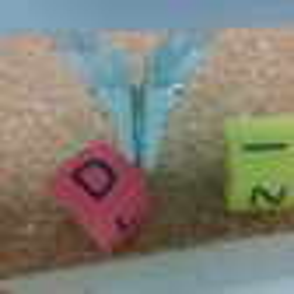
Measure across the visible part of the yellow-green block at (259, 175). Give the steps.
Actual size ~ 4.4 cm
Edge pixels: (259, 120), (259, 208)
Size in the image = 208 - 120 = 88 px
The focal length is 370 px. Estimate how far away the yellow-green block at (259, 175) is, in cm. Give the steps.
Distance from the camera = focal length * actual size / size in the image = 370 * 4.4 / 88 = 18.5 cm
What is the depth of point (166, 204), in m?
0.200
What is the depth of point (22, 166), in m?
0.220
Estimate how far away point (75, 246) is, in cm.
19.2
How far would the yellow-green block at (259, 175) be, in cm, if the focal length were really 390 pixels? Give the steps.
Distance from the camera = focal length * actual size / size in the image = 390 * 4.4 / 88 = 19.5 cm
